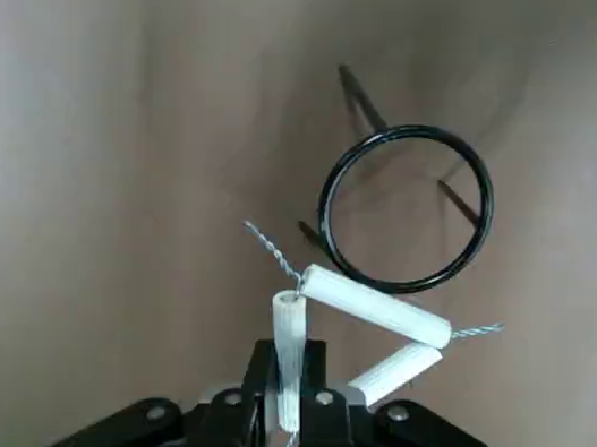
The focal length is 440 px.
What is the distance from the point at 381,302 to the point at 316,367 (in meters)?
0.033

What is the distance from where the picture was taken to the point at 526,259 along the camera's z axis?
0.354 meters

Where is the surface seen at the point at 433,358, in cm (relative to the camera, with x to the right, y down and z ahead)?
(5.0, 5.0, 15.9)

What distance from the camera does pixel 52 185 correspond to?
31.6 centimetres

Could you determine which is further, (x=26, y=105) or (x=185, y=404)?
(x=185, y=404)

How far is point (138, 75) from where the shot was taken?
29.3 cm

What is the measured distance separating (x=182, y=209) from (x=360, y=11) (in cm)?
18.5

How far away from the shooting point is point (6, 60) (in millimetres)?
287

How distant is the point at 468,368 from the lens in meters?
0.389

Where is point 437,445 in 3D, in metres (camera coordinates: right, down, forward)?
(0.029, 0.046, 0.090)

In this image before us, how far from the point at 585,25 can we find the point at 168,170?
30.8cm

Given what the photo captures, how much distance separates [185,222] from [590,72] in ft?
1.029

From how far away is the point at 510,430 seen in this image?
1.372 ft

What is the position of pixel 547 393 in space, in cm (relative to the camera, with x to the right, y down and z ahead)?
(23.6, 16.1, 40.5)

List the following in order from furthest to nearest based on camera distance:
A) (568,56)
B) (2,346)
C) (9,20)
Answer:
1. (2,346)
2. (568,56)
3. (9,20)

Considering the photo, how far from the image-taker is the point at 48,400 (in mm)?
378

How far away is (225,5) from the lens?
28.1cm

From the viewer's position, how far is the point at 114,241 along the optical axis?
0.332 metres

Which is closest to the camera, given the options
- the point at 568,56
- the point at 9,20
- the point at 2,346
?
the point at 9,20

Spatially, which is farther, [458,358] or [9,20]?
[458,358]

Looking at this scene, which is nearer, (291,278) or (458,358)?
(291,278)

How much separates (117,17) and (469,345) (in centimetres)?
37.1

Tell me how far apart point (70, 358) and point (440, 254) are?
1.025 ft
